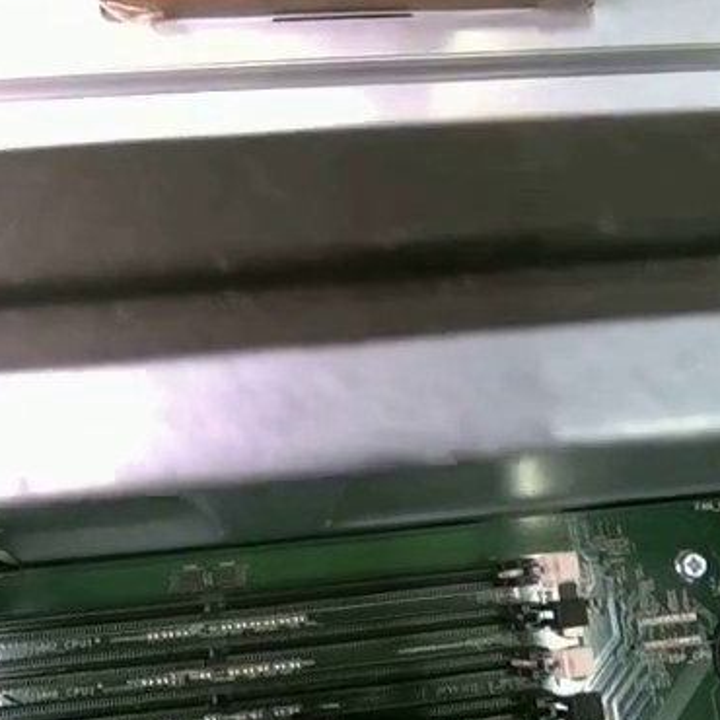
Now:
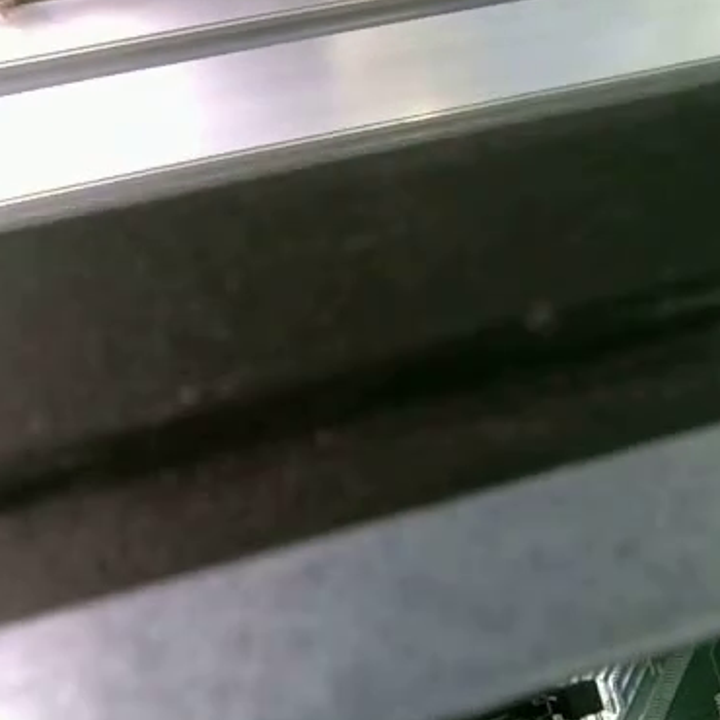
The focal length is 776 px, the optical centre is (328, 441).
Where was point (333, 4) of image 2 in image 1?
[444, 56]
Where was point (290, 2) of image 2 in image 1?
[405, 49]
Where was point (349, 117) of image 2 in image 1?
hidden
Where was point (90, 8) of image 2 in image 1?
[227, 31]
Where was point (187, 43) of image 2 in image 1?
[308, 73]
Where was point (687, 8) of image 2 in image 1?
out of view
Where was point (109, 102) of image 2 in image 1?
[231, 114]
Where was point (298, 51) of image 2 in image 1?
[406, 93]
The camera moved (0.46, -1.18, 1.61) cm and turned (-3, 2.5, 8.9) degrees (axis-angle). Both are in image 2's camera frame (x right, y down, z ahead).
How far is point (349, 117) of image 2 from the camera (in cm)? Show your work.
In image 1: hidden, so can't triangulate
Depth by eye ~ 21.4 cm
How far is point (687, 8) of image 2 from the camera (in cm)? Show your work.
In image 1: out of view, so can't triangulate
Depth by eye ~ 23.0 cm
